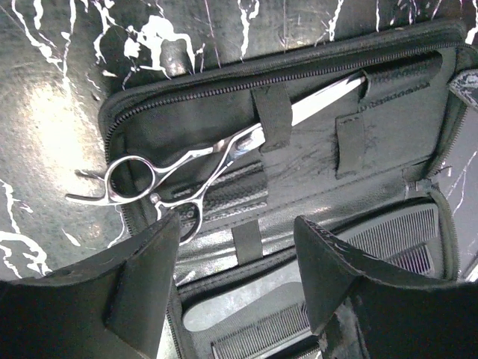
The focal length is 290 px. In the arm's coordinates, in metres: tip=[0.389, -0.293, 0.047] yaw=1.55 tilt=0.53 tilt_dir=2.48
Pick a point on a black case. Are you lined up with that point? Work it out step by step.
Black case: at (366, 157)
Spot straight below the gripper: (223, 198)
Error right in the image ~ 0.099 m
Error up in the image ~ 0.014 m
Image right, in the arm's axes = (cos(yaw), sin(yaw)) = (cos(1.55), sin(1.55)) = (0.021, 1.000)
Image up, in the arm's axes = (-sin(yaw), cos(yaw)) = (-1.000, 0.021)
Move = error right * image right + error up * image up = 0.099 * (0.021, 1.000) + 0.014 * (-1.000, 0.021) = (-0.012, 0.099) m
Goal = tip + move = (0.389, -0.293) + (-0.012, 0.099) = (0.377, -0.194) m
Distance to move = sqrt((-0.012)**2 + 0.099**2) = 0.100 m
Lined up (within 0.02 m)? 0.100 >= 0.02, so no
